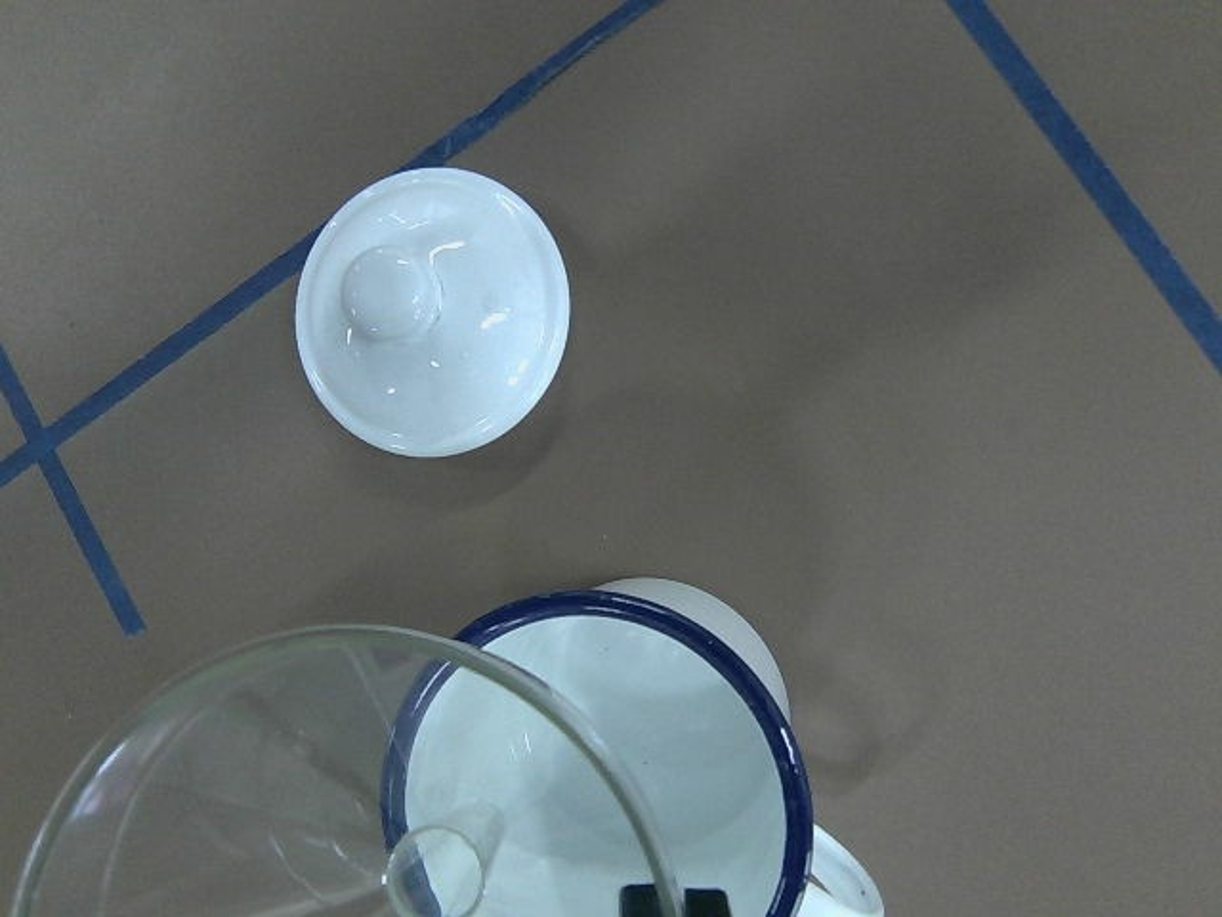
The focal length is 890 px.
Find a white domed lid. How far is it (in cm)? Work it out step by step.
Pixel: (434, 285)
Edges: (432, 169), (432, 455)
Size in the image = 455 - 169 = 286 px
True size: about 10.4 cm
Depth = focal length * true size / size in the image = 890 * 10.4 / 286 = 32.4 cm
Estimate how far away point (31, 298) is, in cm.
37.7
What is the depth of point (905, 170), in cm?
30.3
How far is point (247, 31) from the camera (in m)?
0.360
